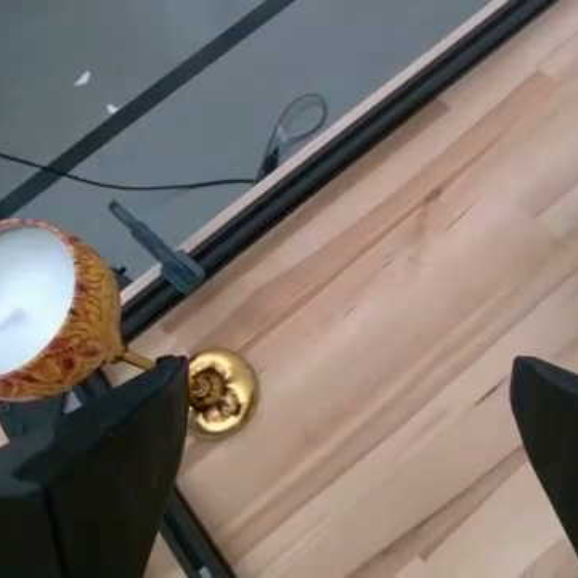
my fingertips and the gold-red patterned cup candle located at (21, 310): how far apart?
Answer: Approx. 128 millimetres
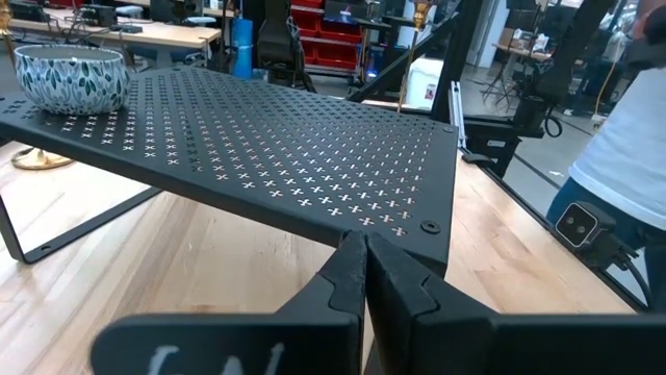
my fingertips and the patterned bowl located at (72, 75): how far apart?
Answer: Approx. 220 millimetres
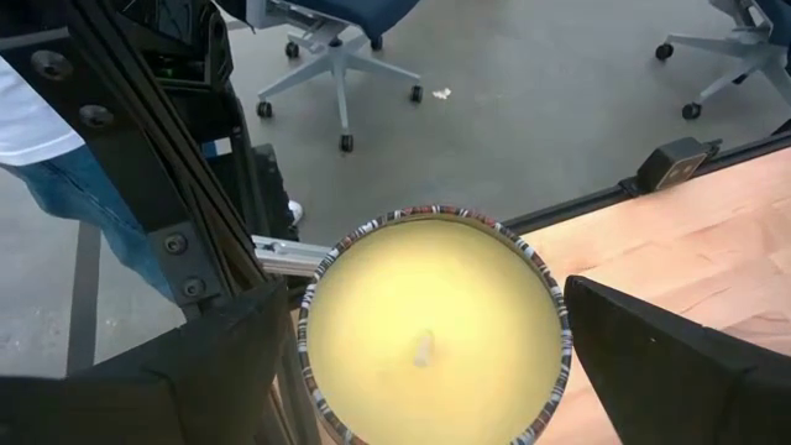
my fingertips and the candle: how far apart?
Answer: Approx. 17 millimetres
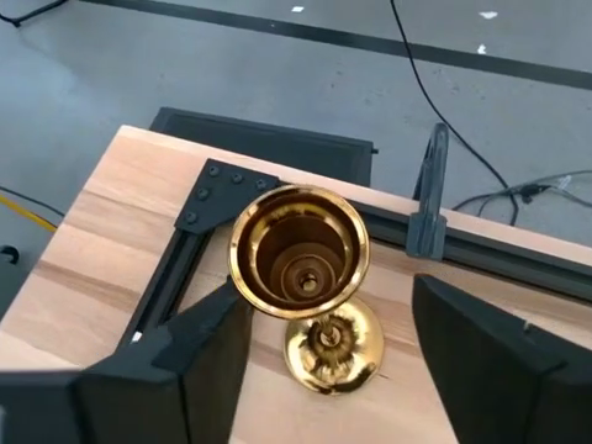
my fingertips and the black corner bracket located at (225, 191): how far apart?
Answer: Approx. 206 millimetres
